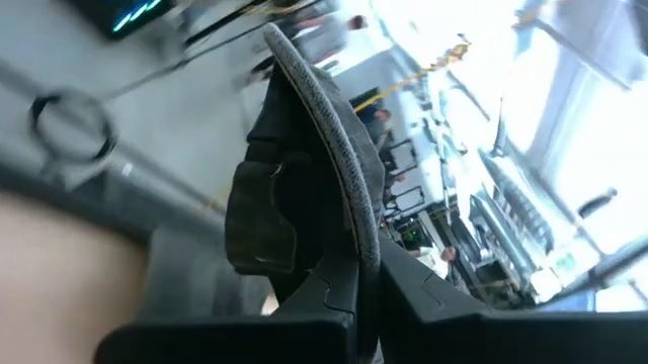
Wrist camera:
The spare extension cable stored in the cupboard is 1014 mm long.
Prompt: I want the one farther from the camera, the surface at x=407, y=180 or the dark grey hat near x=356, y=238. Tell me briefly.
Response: The surface at x=407, y=180 is the farther one.

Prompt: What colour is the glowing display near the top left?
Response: It glows cyan.

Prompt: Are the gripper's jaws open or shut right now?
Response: They look closed, or nearly so, around the dark fabric.

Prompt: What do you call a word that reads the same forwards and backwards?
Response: A palindrome

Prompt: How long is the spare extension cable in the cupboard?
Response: 1014 mm

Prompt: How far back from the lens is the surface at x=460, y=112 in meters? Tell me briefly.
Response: Approximately 4.6 metres.

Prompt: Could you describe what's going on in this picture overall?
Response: A wrist or gripper camera looks past dark gripper parts at a piece of dark grey fabric, with a bright indoor space behind it. The view is tilted, and people, chairs and equipment can be seen in the blurry background. A pale surface with a dark cable loop fills part of the left side.

